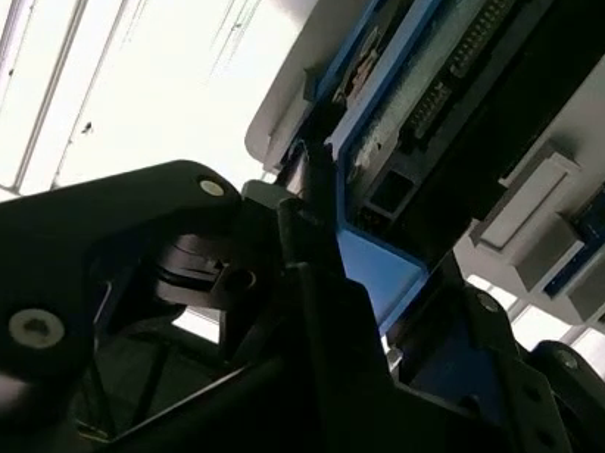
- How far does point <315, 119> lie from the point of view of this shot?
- 21.2 cm
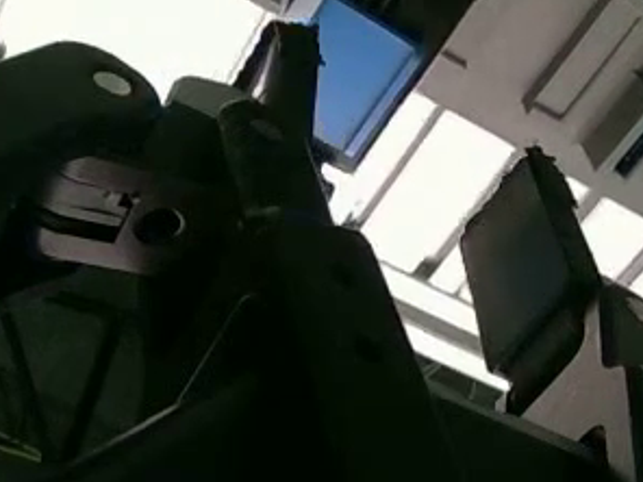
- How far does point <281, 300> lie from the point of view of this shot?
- 8.3 cm
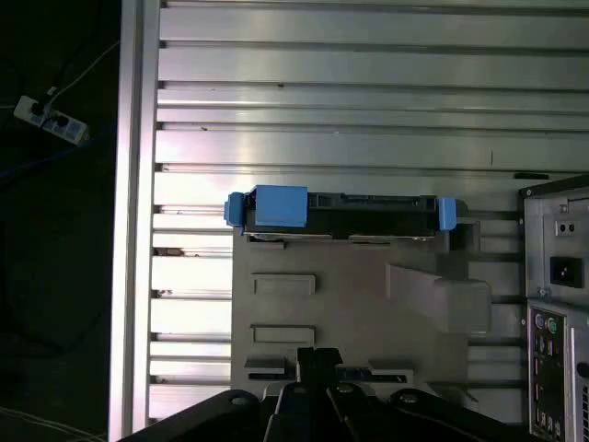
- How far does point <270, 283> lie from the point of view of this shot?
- 32.5 cm
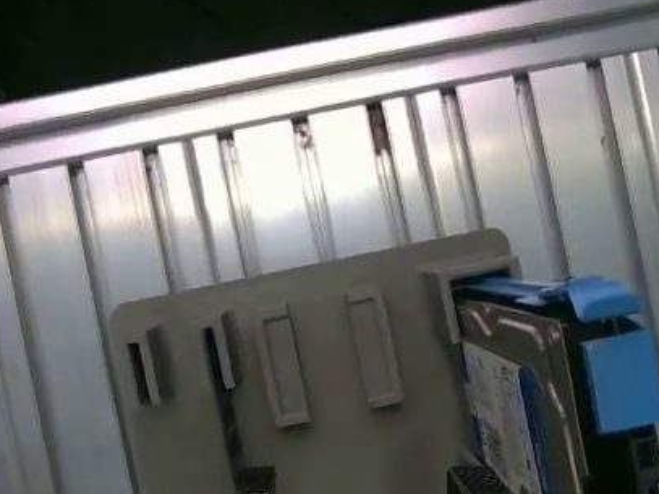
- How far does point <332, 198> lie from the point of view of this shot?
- 33.7 cm
